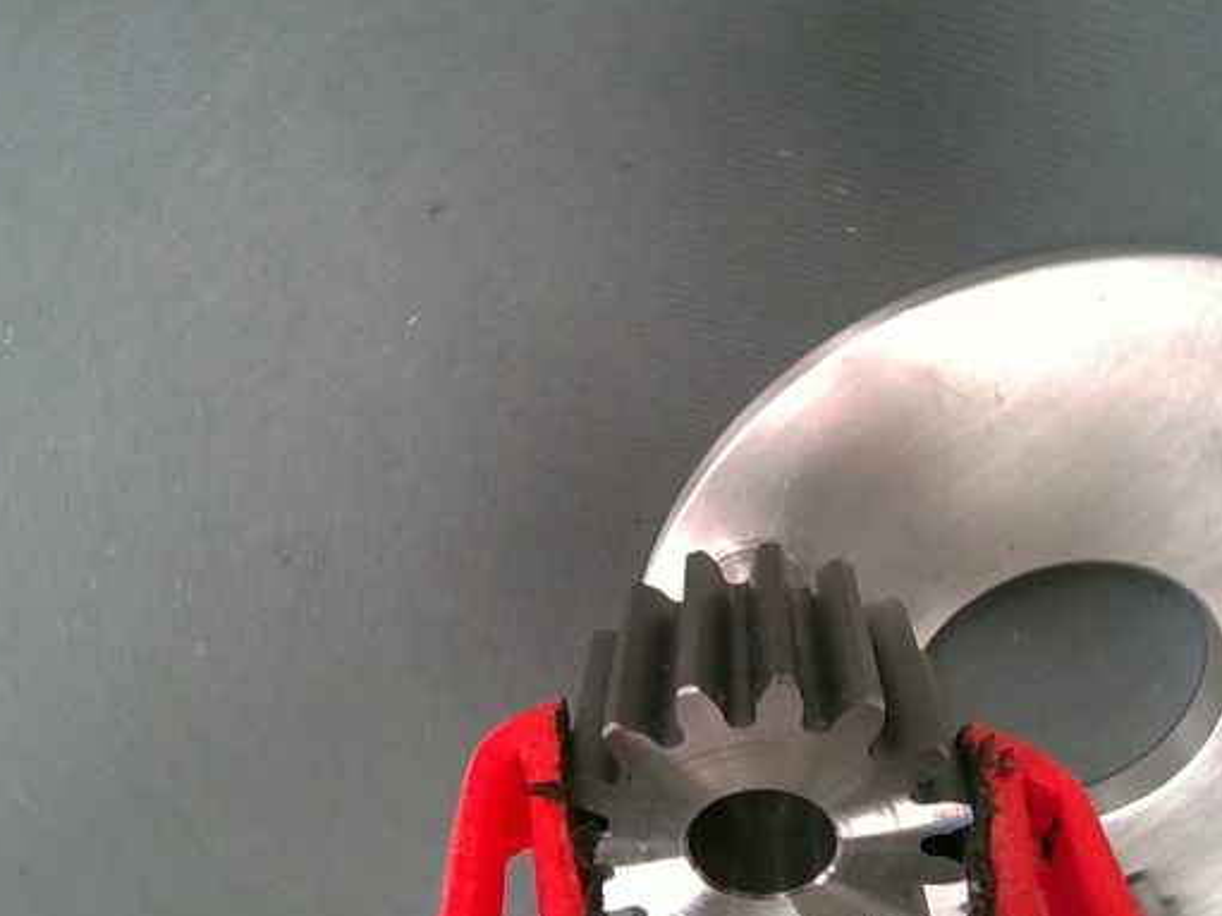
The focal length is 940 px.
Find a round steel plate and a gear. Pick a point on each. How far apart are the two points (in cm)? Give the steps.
Round steel plate: at (1029, 417), depth ≈ 13.0 cm
Gear: at (759, 733), depth ≈ 8.2 cm
Difference across the image ≈ 5.4 cm
Depth difference = 13.0 − 8.2 = 4.8 cm
Distance = √(difference across the image² + depth difference²) = √(5.4² + 4.8²) = 7.2 cm
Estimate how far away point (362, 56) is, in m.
0.120
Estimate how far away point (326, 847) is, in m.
0.177
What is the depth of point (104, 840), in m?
0.178
